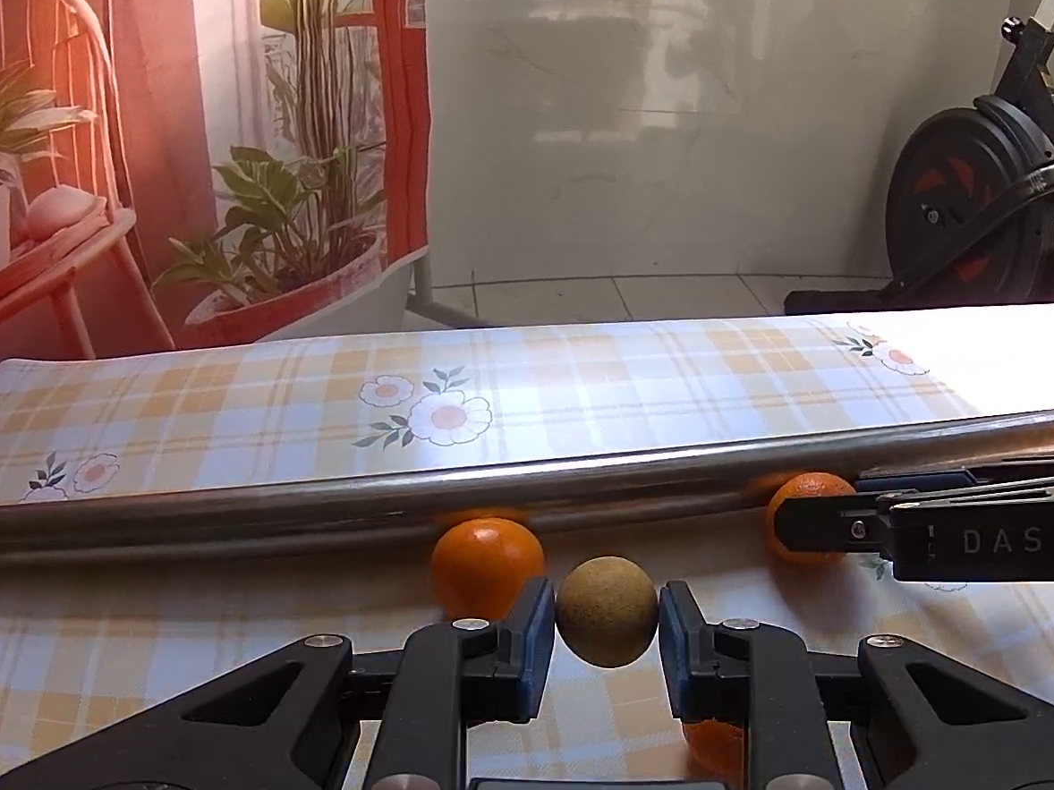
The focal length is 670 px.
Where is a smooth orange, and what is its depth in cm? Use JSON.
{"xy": [486, 564], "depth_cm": 20.7}
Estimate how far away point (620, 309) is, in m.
1.347
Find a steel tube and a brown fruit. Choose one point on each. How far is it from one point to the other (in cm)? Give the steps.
Steel tube: pixel (256, 503), depth ≈ 21.8 cm
Brown fruit: pixel (605, 609), depth ≈ 13.7 cm
Offset in the image plane ≈ 12.6 cm
Depth offset = 21.8 − 13.7 = 8.1 cm
Distance = √(offset in the image plane² + depth offset²) = √(12.6² + 8.1²) = 15.0 cm
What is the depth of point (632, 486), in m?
0.246
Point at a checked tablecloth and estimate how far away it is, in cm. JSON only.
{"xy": [615, 386], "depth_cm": 33.3}
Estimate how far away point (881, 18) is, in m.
1.122
